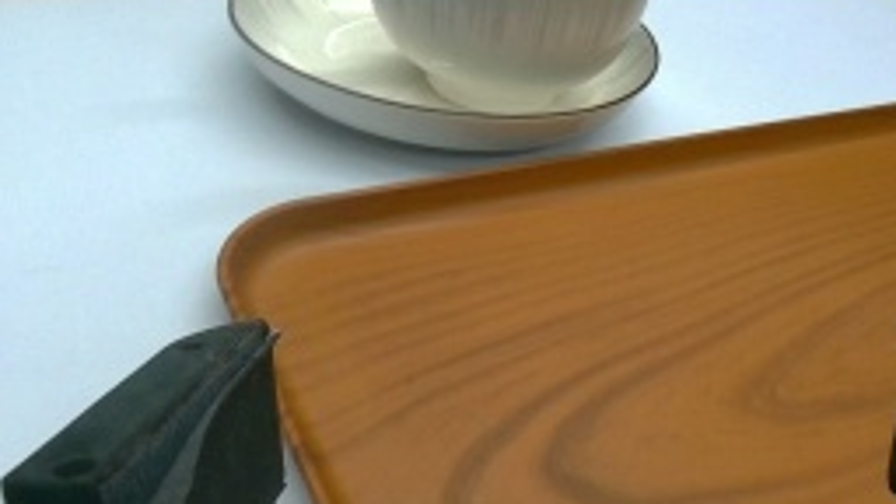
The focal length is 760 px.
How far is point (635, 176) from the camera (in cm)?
30.0
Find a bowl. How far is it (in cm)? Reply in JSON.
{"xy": [512, 12], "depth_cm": 25.8}
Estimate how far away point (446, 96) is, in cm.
30.9
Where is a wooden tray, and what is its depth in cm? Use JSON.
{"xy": [600, 334], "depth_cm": 23.1}
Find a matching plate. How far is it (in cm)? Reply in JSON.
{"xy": [306, 19], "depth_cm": 34.7}
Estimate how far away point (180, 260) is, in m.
0.230
